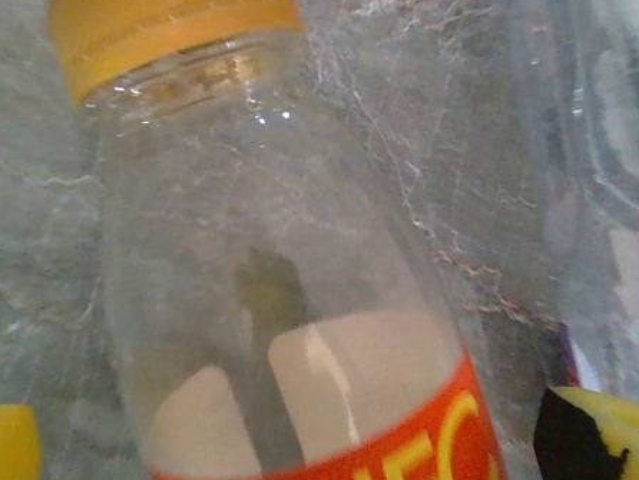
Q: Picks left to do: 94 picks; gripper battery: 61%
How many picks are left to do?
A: 94 picks
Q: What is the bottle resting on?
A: The bottle is on a grey surface with a veined, marble-like pattern.
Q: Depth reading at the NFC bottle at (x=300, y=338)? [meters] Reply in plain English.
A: Approximately 0.077 meters.
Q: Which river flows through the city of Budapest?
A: The Danube
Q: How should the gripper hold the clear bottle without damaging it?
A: Close gently around its body, since the thin clear walls could dent if squeezed hard.
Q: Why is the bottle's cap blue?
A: The cap isn't blue; it is a yellow-orange colour.
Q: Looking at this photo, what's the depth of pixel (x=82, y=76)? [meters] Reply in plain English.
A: 0.075 meters from the camera.
